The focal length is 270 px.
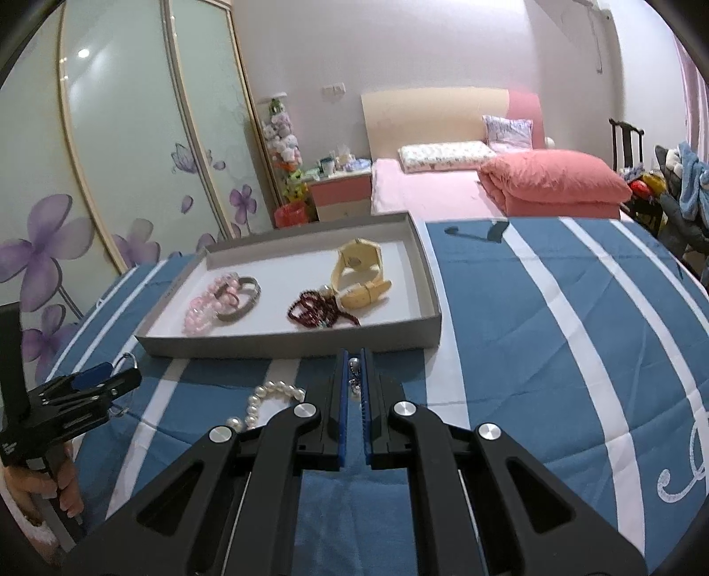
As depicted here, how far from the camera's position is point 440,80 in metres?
1.565

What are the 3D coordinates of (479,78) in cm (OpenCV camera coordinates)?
(97.5, -162.4, 149.2)

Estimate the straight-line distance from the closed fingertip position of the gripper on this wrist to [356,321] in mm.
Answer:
115

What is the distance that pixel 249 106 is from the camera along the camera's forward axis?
1.740 metres

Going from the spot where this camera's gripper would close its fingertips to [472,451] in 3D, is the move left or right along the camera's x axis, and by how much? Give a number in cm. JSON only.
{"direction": "right", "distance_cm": 3.0}

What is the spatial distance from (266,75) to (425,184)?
159.5 centimetres

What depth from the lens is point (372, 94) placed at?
1.671m

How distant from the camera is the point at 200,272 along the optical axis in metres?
0.383

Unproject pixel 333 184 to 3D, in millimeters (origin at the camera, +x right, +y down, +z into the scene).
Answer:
(-144, -735, 1846)

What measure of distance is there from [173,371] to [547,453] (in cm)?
33.6

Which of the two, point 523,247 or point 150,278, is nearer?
point 523,247

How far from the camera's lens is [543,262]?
0.267 m

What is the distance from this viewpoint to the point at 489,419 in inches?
5.92

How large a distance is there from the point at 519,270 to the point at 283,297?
26.7 cm

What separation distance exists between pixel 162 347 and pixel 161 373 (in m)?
0.029

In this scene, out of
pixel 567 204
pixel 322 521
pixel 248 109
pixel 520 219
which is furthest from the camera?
pixel 248 109

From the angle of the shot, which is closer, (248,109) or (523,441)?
(523,441)

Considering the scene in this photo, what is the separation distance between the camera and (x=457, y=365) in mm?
192

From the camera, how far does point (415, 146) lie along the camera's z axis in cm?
178.5

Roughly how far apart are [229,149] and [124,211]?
38.48 inches

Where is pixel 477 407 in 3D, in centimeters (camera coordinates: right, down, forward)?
(8.4, 8.2, 16.0)

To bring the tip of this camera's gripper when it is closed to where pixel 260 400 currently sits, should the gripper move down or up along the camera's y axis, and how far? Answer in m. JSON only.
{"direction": "down", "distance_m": 0.054}

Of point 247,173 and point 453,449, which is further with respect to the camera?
point 247,173

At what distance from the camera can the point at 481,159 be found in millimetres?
1469

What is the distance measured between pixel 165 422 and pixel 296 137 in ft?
7.346

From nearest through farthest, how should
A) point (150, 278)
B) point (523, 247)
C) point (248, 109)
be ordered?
point (523, 247)
point (150, 278)
point (248, 109)

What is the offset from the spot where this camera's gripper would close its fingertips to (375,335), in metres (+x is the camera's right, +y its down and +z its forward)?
(0.015, -0.001, 0.073)
